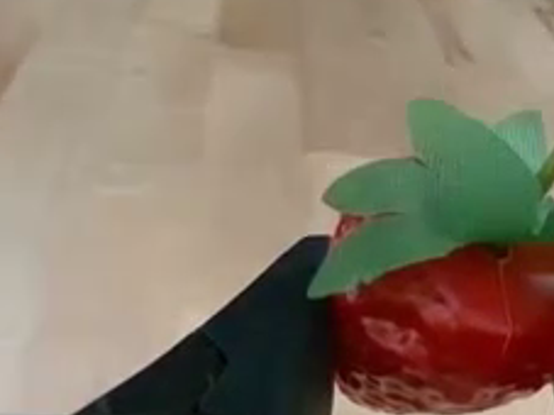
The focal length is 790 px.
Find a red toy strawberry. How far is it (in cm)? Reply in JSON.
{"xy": [445, 279], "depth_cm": 8.5}
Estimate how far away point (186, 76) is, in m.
0.410
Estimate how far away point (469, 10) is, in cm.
57.8
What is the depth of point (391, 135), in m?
0.402
